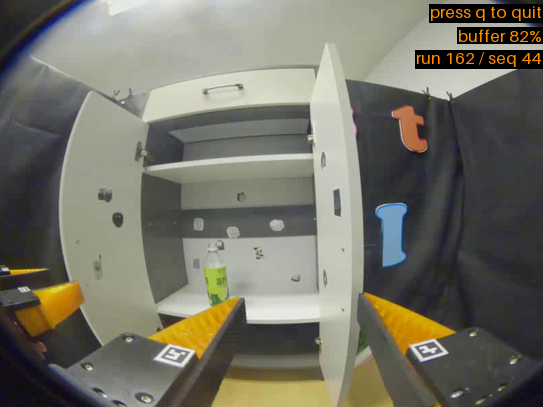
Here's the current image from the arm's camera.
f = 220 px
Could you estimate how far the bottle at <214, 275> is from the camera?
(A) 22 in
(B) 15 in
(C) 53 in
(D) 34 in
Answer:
A
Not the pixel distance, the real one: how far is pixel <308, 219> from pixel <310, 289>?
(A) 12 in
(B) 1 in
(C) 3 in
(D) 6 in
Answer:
A
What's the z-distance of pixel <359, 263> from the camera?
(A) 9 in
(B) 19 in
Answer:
A
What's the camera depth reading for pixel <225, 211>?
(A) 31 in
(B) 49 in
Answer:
A
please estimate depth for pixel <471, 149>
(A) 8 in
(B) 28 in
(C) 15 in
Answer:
B
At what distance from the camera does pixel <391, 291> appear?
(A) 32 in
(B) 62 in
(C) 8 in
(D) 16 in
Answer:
A
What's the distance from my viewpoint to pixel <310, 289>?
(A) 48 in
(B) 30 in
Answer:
B
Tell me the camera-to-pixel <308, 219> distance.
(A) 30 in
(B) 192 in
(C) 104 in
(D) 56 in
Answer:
A
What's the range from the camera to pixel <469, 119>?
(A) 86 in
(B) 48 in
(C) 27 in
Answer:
C
